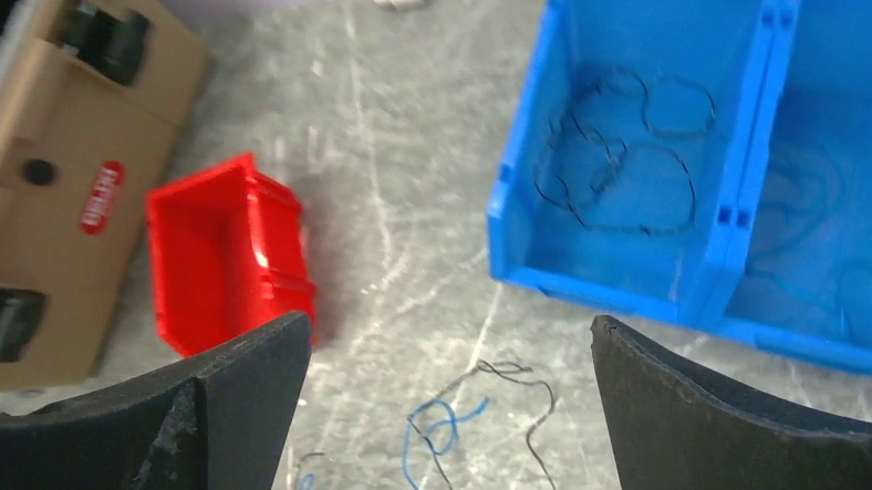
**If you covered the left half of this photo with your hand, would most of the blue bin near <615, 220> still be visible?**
yes

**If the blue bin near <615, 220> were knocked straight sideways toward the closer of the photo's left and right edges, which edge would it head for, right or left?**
right

